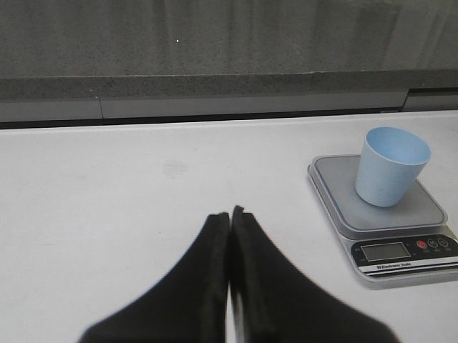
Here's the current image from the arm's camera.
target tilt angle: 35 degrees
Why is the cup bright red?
The cup isn't red; it is light blue.
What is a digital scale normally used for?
It is normally used for weighing things.
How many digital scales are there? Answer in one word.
One
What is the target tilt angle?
35 degrees
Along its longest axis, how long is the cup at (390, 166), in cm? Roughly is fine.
10 centimetres, roughly.
